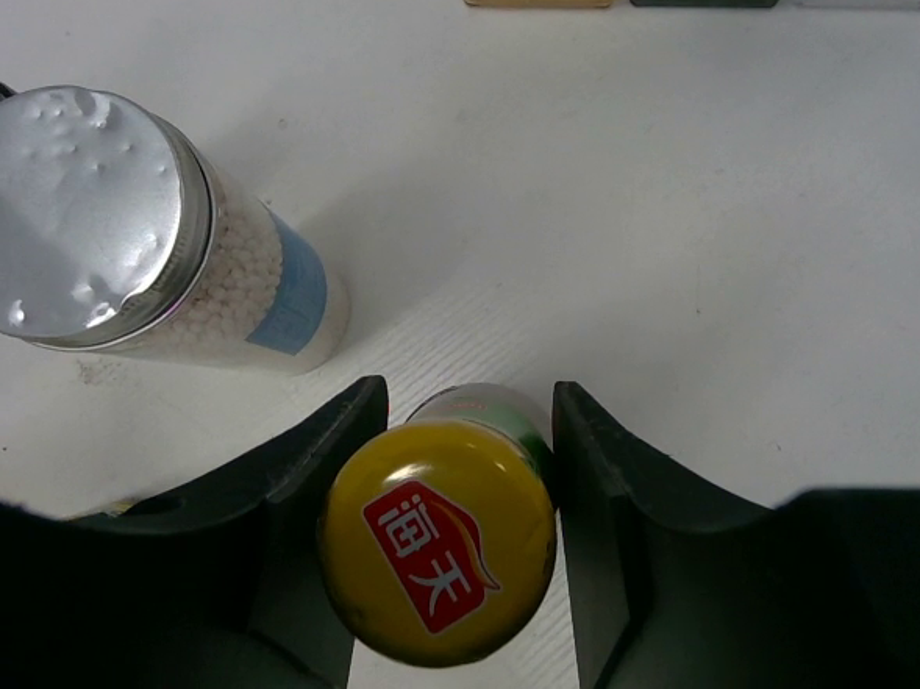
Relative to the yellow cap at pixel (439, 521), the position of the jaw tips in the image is higher.
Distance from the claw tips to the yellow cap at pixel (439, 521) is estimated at 7 centimetres.
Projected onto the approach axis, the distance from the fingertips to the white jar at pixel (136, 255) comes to 1 centimetre.
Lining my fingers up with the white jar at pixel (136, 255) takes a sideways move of 7 centimetres to the left.
